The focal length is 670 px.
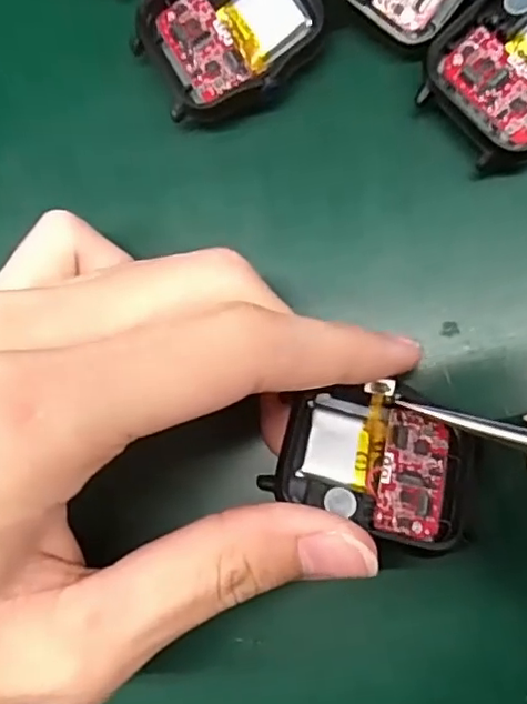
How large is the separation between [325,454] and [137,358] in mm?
53

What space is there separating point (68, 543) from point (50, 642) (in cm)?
2.0

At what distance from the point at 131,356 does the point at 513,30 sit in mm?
124

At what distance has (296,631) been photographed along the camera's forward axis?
168mm

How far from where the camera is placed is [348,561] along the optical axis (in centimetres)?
13.4

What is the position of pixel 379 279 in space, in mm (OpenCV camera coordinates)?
(30, -18, 174)

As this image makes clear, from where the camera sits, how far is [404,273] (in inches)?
6.82

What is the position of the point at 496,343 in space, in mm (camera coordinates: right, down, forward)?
(58, -2, 169)

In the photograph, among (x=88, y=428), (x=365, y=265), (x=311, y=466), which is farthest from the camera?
(x=365, y=265)

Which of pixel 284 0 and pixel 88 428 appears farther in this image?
pixel 284 0

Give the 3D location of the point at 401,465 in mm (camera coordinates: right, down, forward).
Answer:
(32, 27, 154)

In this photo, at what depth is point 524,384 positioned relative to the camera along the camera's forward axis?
16.7 centimetres

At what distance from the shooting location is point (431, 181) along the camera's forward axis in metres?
0.176

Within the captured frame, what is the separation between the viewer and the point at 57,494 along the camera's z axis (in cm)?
12.0

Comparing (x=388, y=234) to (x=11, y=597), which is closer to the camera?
(x=11, y=597)

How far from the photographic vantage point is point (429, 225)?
174 mm

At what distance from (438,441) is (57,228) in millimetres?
107

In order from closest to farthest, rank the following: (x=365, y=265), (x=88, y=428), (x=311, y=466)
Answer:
(x=88, y=428) → (x=311, y=466) → (x=365, y=265)

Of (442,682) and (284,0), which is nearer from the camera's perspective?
(442,682)

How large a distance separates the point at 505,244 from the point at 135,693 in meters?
0.151

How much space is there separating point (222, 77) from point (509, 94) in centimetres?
7.2

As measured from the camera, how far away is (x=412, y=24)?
7.08 inches

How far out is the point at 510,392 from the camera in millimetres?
168
